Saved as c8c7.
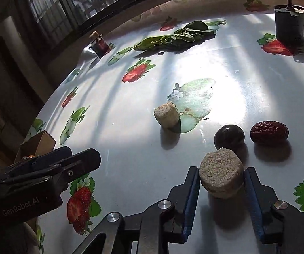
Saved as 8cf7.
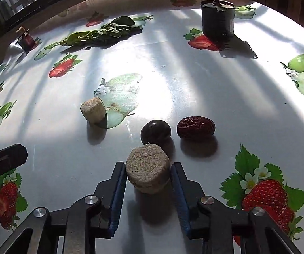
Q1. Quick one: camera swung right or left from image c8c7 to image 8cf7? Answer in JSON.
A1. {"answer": "right"}

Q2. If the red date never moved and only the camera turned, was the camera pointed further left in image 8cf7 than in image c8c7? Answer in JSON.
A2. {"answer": "no"}

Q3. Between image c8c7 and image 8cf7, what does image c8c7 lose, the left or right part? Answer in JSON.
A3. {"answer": "right"}

